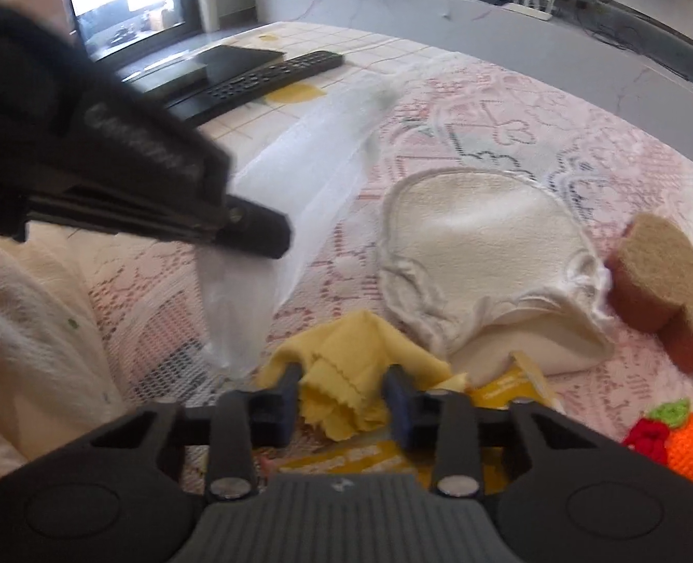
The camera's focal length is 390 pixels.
[request] How far into the scene is the spot at pixel 213,460, counting from the camera? A rough figure will do.
[reply] Somewhere near 6 centimeters.
[request] I want to know how far the spot at pixel 437,16 is from the camera. A rough figure will do.
[reply] That's 137 centimeters.
[request] Does the camera see the spot at pixel 223,84 from a shorter distance than the spot at pixel 648,376?
[reply] No
[request] How far back from the lens is the spot at pixel 441,355? A rough figure will do.
[reply] Its depth is about 15 centimeters.
[request] Depth of the spot at pixel 241,66 from the viewer? A rough figure will do.
[reply] Estimated at 39 centimeters.
[request] What is the true 3D distance from the spot at pixel 437,16 to the spot at pixel 553,367? A rough figure will do.
[reply] The distance is about 173 centimeters.
